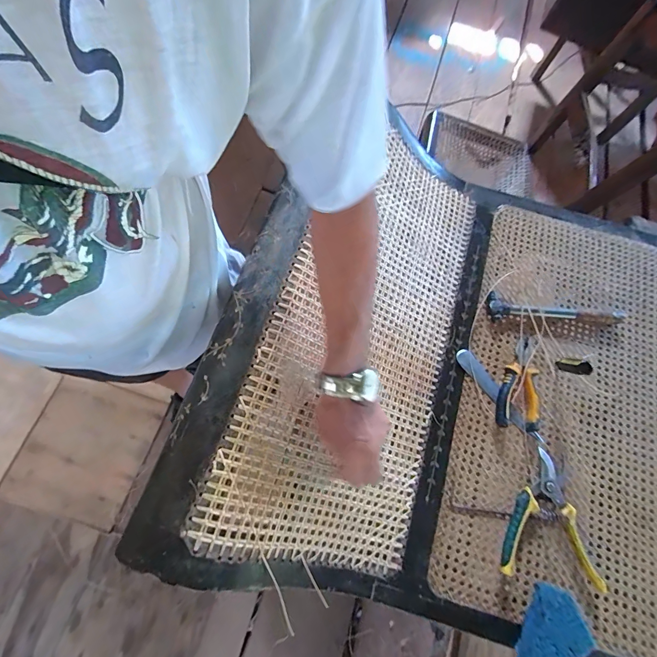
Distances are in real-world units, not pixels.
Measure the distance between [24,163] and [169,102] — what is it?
7.9cm

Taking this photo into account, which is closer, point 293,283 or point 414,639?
point 293,283

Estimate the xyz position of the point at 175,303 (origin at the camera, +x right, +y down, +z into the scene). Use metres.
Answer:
(-0.184, -0.030, 0.399)

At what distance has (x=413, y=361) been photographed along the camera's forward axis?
0.536m

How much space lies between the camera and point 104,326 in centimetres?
33.1

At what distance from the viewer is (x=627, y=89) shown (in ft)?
6.254

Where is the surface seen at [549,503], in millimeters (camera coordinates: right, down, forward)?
(330, 262, 496)

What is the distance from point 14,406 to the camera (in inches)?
43.77

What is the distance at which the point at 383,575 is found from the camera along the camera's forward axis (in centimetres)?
46.8

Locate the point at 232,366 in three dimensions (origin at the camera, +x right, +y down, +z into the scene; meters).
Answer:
(-0.119, 0.047, 0.412)

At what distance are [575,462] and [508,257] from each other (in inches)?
14.46

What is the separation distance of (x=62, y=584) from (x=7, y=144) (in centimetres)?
135.0

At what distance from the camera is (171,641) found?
992mm

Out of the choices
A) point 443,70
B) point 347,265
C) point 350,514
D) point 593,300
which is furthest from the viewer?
point 443,70

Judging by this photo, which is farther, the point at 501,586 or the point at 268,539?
the point at 501,586

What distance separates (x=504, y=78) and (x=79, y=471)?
116.43 inches

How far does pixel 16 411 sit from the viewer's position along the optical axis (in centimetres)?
111.0

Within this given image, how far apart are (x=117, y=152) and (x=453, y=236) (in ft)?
1.874

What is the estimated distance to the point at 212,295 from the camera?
466 millimetres

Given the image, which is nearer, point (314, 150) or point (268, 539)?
point (314, 150)

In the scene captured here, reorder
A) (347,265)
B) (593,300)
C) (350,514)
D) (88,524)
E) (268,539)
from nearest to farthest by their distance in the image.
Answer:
1. (347,265)
2. (268,539)
3. (350,514)
4. (593,300)
5. (88,524)

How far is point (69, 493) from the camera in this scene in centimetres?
105.7

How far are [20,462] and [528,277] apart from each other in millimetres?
1525
